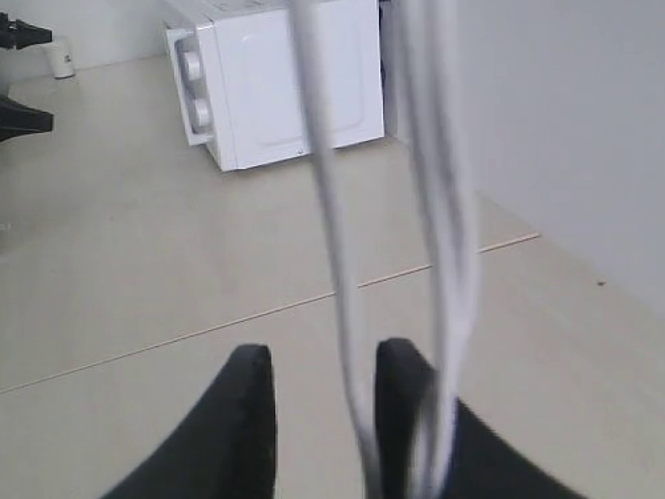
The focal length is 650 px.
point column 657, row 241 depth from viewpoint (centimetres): 66.3
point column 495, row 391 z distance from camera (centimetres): 61.9
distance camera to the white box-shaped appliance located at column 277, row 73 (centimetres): 104.7
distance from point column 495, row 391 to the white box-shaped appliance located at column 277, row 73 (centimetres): 64.3
